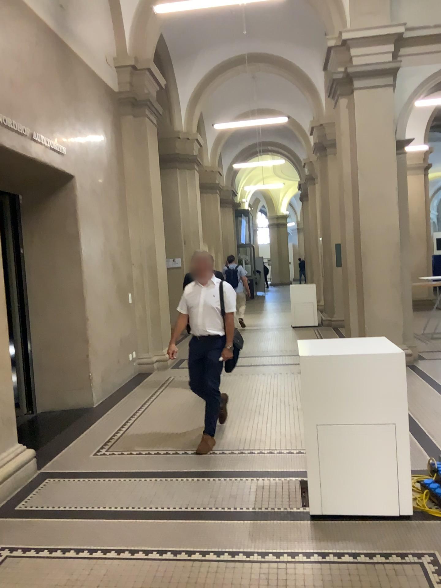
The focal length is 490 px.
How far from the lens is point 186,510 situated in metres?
3.14

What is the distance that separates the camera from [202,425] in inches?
184

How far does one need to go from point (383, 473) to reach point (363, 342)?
2.64 feet

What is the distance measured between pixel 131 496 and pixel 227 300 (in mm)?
1758

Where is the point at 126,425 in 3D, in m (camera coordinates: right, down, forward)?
(-0.94, 1.38, 4.93)

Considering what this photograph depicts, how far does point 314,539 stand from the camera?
273cm

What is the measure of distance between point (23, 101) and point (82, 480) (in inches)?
130

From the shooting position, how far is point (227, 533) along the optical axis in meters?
2.85

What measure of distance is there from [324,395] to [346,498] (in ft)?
2.09

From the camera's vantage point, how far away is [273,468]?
12.2 ft

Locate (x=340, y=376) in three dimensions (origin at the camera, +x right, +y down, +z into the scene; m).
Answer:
(0.71, 0.53, 2.91)

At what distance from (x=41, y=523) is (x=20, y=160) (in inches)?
122

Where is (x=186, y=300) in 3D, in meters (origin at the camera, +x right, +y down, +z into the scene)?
(-0.30, 0.12, 4.43)

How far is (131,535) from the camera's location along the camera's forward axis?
2879 mm

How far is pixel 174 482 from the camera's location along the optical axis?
11.7ft

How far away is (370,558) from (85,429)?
3.16 m

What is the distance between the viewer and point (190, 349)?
4438 mm

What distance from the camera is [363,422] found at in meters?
2.89
